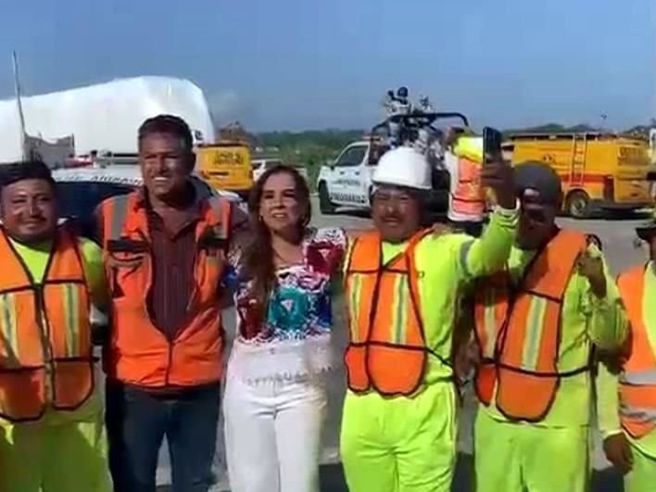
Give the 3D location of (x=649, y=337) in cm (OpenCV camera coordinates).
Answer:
(115, 33, 472)

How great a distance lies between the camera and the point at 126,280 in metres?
4.93

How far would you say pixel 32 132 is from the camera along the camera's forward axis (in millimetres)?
31496

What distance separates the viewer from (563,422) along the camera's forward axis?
15.7 ft

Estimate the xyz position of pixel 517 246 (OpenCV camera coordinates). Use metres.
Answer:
(0.68, 0.00, 4.78)

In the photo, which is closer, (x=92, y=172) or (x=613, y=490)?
(x=613, y=490)

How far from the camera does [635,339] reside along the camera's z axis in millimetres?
4752

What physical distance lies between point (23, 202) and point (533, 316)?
1857 mm

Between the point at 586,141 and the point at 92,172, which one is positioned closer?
the point at 92,172

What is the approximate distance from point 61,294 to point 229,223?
2.32 feet

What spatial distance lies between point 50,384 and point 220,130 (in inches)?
1139

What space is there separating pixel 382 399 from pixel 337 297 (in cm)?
43

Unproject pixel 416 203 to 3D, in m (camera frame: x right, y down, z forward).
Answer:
(0.32, -0.15, 4.80)

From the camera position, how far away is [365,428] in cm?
476

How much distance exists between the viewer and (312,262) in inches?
191

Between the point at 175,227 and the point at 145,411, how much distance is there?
0.70m

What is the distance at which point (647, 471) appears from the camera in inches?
188

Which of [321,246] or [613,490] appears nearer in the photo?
[321,246]

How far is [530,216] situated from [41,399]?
1.85 meters

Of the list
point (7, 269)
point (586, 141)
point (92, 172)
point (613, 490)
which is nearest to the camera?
point (7, 269)

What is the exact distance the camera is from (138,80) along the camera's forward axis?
30410 millimetres

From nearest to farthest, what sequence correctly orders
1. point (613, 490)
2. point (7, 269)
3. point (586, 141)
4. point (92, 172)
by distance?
point (7, 269) → point (613, 490) → point (92, 172) → point (586, 141)

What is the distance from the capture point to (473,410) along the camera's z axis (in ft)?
21.9
